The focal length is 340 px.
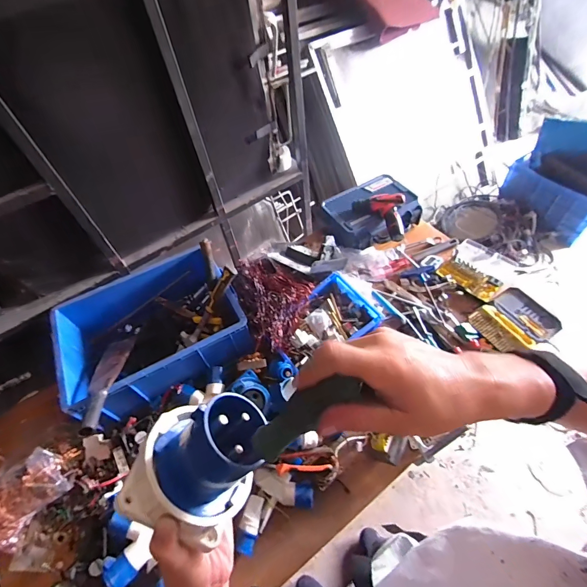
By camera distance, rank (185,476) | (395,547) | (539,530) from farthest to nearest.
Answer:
(539,530)
(395,547)
(185,476)

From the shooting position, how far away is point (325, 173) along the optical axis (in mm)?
2146

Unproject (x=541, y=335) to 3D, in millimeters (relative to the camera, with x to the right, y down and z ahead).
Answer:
(773, 128, 1039)

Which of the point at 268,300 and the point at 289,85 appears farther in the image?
the point at 289,85

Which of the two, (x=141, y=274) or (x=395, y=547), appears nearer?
(x=395, y=547)

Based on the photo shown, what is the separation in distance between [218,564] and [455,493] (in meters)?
1.48

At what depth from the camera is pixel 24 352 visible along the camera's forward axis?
1616 mm

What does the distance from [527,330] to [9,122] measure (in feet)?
4.70

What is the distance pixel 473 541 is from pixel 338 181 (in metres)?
1.97

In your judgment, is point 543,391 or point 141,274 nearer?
point 543,391

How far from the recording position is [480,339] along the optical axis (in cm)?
103.2

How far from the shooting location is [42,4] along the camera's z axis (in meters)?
0.63

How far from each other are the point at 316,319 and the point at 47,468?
0.77 meters

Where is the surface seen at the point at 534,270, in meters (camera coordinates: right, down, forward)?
(1.626, -0.159, 2.253)

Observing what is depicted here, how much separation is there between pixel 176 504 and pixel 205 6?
1.00 m

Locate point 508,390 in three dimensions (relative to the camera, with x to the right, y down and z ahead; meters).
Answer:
(0.156, 0.070, 0.243)

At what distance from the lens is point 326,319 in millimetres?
1019

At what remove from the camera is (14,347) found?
1592 millimetres

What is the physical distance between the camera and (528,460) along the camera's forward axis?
4.816 feet

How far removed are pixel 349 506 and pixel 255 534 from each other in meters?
0.23

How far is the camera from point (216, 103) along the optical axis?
951 millimetres

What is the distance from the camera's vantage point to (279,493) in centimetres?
80.1

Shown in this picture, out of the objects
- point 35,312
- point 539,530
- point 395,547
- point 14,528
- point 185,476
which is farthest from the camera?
point 539,530
